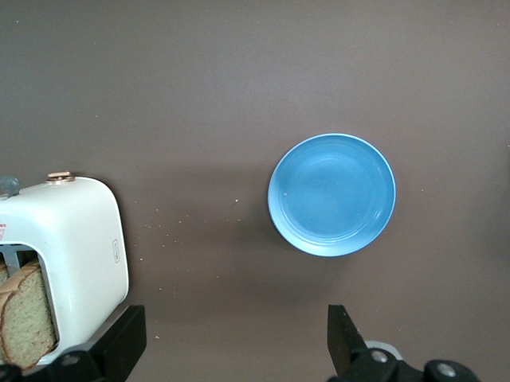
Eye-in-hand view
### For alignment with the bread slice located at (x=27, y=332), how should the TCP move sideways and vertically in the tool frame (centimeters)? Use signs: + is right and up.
[-26.3, -11.9]

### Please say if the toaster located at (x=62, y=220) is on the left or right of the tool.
left

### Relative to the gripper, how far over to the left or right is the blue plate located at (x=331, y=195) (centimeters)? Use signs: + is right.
+13.0

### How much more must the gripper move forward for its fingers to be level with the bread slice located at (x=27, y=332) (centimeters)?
18.9

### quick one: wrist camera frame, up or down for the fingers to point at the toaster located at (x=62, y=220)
up

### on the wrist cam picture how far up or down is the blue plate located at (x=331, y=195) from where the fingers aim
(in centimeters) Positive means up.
+3.1

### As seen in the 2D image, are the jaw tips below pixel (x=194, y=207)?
yes

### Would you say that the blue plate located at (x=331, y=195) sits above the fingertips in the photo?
yes

